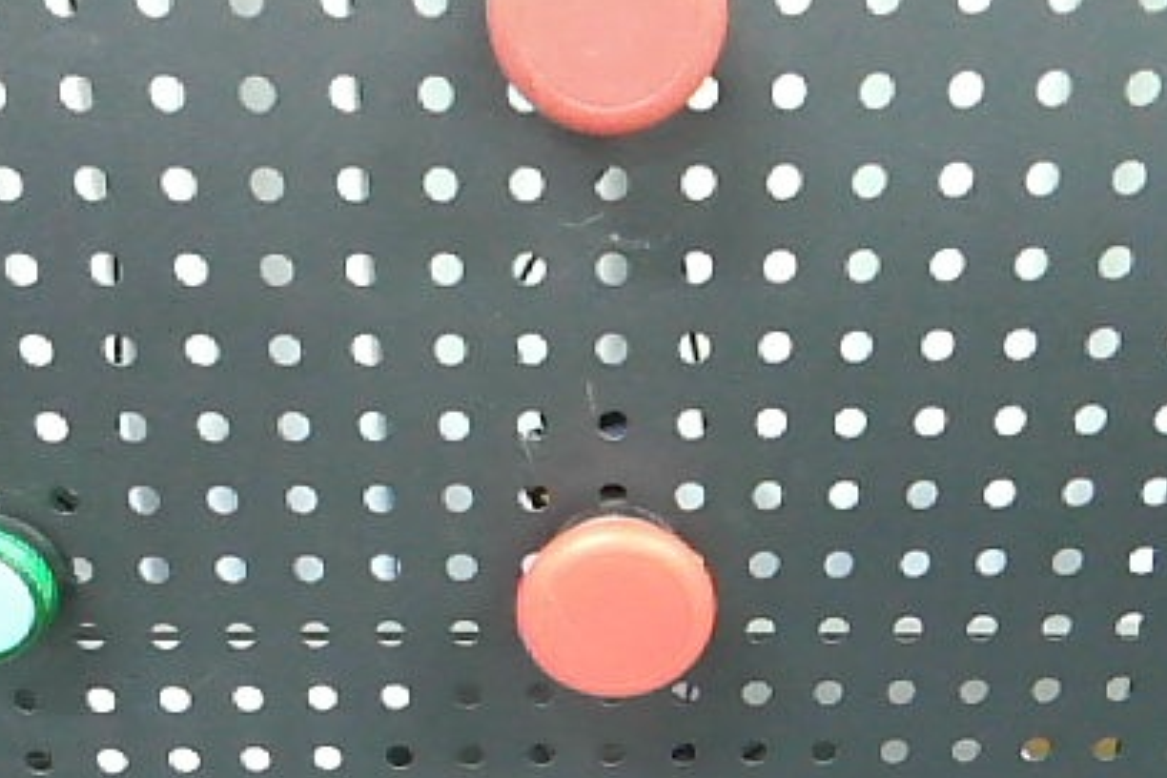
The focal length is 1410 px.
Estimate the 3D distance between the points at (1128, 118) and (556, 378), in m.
0.116
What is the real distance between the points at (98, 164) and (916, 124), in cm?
15.0
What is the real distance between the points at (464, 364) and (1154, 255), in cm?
13.4
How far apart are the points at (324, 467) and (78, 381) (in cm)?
5.0
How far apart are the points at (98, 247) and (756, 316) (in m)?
0.125
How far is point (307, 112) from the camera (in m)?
0.254
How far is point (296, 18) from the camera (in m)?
0.247
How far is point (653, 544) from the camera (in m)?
0.268
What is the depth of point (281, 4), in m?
0.246
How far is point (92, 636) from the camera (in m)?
0.299
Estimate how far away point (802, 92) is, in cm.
25.3
